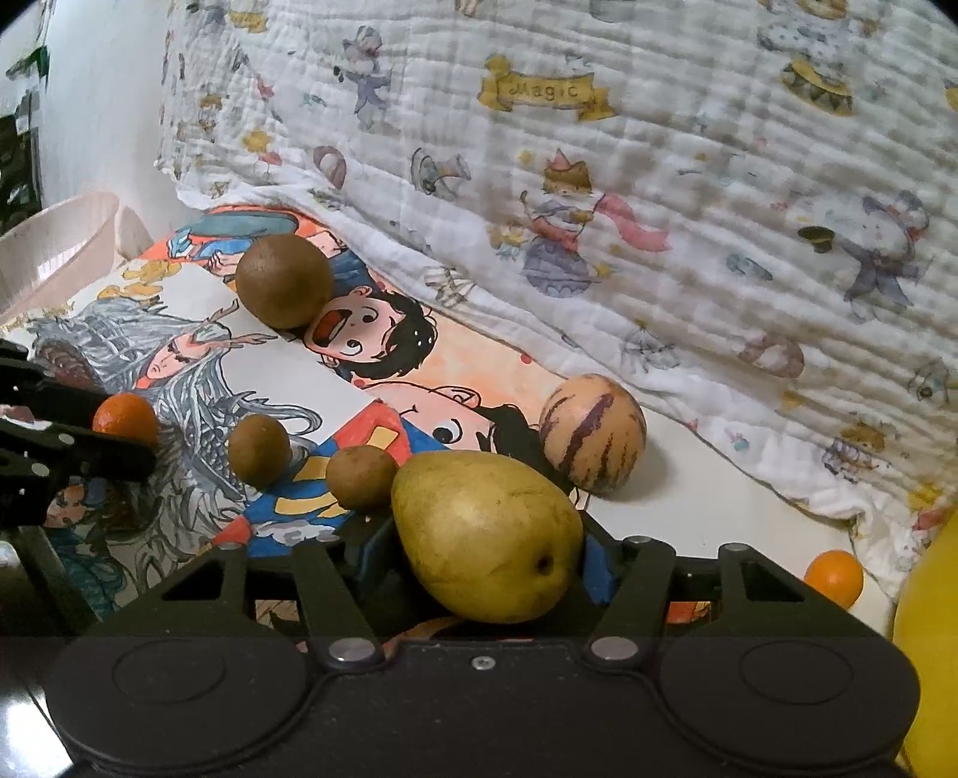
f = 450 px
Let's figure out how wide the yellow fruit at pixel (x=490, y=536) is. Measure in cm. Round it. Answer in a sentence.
A grasp on the yellow fruit at pixel (x=490, y=536) requires a jaw opening of about 5 cm.
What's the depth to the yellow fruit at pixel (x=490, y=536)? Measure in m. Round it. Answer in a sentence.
The yellow fruit at pixel (x=490, y=536) is at a depth of 0.11 m.
